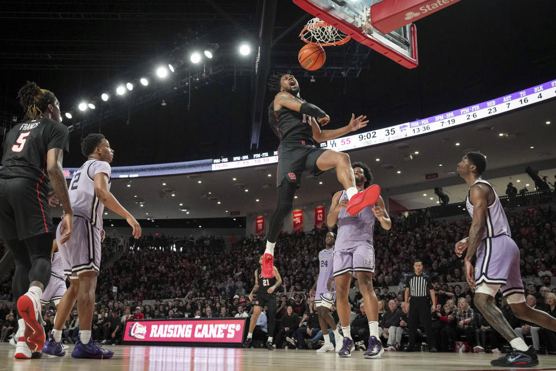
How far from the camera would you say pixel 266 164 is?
1878 centimetres

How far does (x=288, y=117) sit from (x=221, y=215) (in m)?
26.7

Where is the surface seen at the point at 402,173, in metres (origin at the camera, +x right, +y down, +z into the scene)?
(6.09, -0.58, 21.23)

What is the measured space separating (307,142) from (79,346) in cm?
259

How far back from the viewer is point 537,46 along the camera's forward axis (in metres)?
15.7

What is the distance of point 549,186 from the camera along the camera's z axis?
19766 millimetres

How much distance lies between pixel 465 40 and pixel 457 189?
8497 millimetres

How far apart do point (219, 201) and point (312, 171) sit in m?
23.0

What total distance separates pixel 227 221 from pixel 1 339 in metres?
20.5

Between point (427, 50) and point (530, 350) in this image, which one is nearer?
point (530, 350)

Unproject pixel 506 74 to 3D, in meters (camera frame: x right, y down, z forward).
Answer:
(8.39, -4.07, 16.00)

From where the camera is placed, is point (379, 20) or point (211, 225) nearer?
point (379, 20)

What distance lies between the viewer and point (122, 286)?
22.0 metres

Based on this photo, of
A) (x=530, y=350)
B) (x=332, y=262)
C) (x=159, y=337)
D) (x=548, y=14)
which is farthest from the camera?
(x=548, y=14)

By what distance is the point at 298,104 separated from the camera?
12.4 ft

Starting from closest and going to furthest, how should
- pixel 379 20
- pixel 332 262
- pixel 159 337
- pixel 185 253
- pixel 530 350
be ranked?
pixel 530 350
pixel 379 20
pixel 332 262
pixel 159 337
pixel 185 253

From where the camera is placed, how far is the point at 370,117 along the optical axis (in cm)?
1911

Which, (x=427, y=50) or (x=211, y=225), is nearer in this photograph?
(x=427, y=50)

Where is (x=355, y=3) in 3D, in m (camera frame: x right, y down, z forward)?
(0.86, -2.03, 4.86)

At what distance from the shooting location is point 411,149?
17625 millimetres

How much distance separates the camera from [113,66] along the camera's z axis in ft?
54.5

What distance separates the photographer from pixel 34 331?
113 inches

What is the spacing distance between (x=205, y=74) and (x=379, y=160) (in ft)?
27.7
